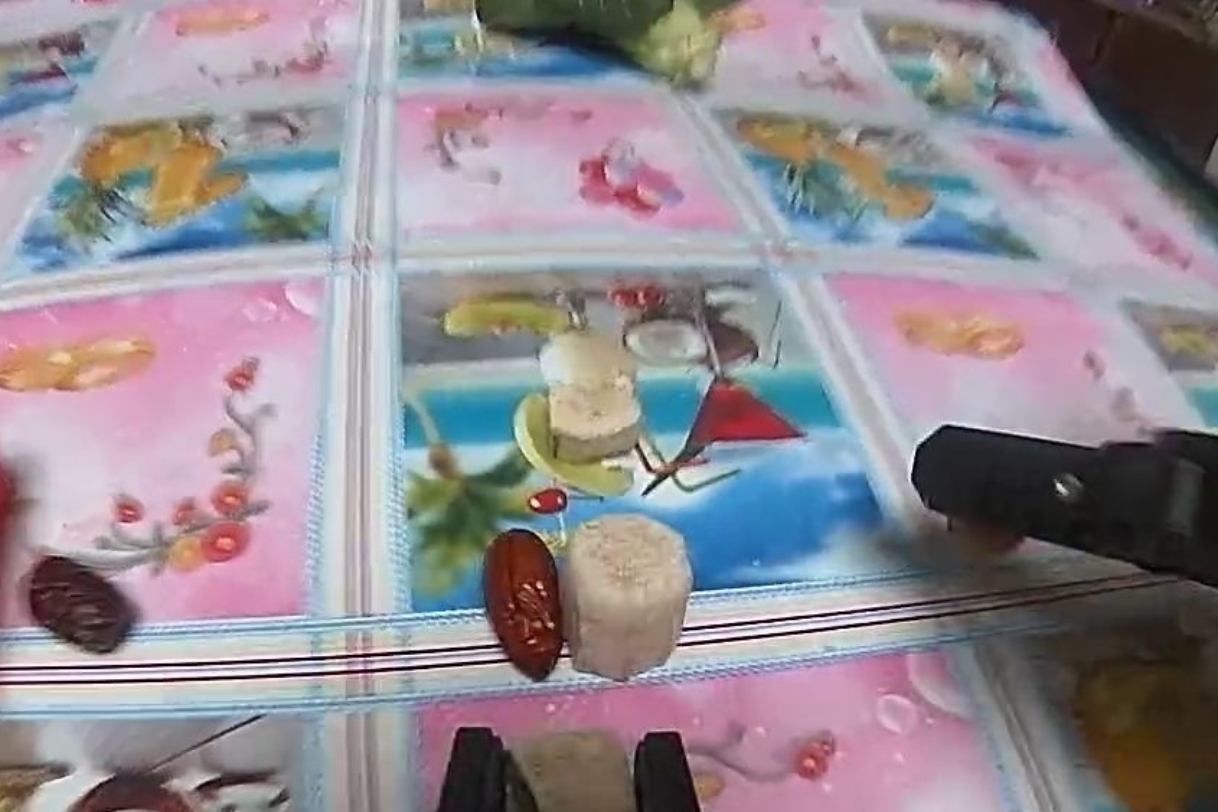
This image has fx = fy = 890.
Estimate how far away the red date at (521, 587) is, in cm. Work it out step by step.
Real size ≈ 3.1 cm
Edges: (516, 530), (531, 678)
Size in the image = √((531 − 516)² + (678 − 530)²) = 149 px
Depth = focal length × real size / size in the image = 890 × 3.1 / 149 = 18.5 cm
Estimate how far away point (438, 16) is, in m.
0.429
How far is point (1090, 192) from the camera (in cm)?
39.7
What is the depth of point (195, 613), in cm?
18.4
